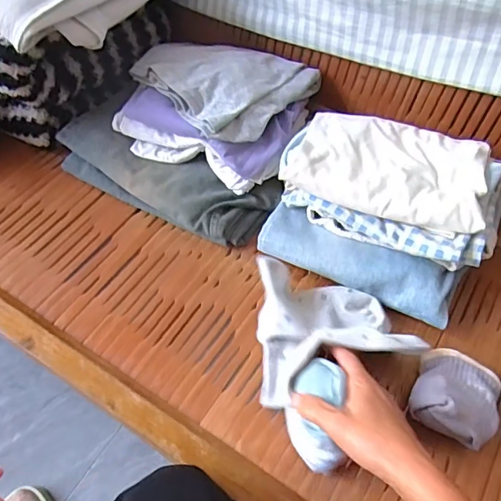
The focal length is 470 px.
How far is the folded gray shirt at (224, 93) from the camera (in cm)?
61.6
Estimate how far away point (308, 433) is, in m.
0.414
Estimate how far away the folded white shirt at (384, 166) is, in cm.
53.7
